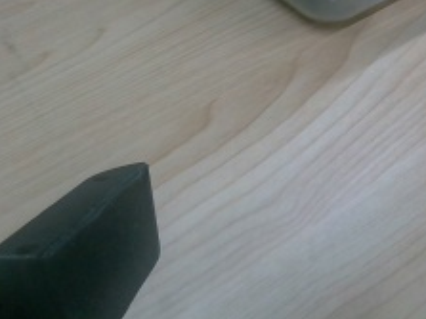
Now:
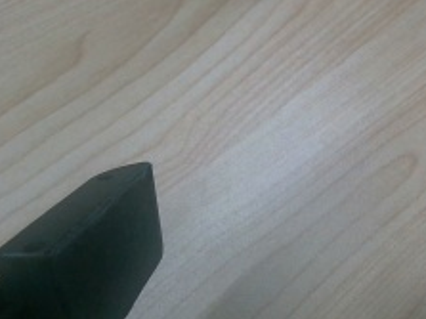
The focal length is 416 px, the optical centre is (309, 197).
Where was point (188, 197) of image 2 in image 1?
[298, 251]
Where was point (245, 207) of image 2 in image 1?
[348, 264]
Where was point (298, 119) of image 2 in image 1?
[395, 187]
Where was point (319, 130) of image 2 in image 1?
[414, 199]
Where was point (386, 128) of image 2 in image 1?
out of view
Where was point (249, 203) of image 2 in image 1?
[351, 261]
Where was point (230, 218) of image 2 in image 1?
[334, 273]
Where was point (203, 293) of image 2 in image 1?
out of view
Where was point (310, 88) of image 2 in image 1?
[405, 159]
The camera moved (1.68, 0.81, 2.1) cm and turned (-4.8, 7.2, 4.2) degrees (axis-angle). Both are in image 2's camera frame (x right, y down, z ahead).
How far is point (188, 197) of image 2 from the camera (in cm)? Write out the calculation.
Same point in image 1: (298, 251)
Lens distortion: small
With the camera's turn undone = (298, 251) rotated by (4.8, -7.2, -4.2) degrees = (248, 219)
Shift in x = 248 - 188 = 60 px
Pixels from centre = 248 - 309 = -61 px
Depth = (focal length * move right - pixels from centre * move ahead) / shift = (416 * 1.68 - (-61) * 2.1) / 60 = (698.88 - (-128.1)) / 60 = 826.98 / 60 = 13.8 cm
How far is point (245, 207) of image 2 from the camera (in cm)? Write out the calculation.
Same point in image 1: (348, 264)
Lens distortion: small
With the camera's turn undone = (348, 264) rotated by (4.8, -7.2, -4.2) degrees = (299, 227)
Shift in x = 299 - 245 = 54 px
Pixels from centre = 299 - 309 = -10 px
Depth = (focal length * move right - pixels from centre * move ahead) / shift = (416 * 1.68 - (-10) * 2.1) / 54 = (698.88 - (-21)) / 54 = 719.88 / 54 = 13.3 cm
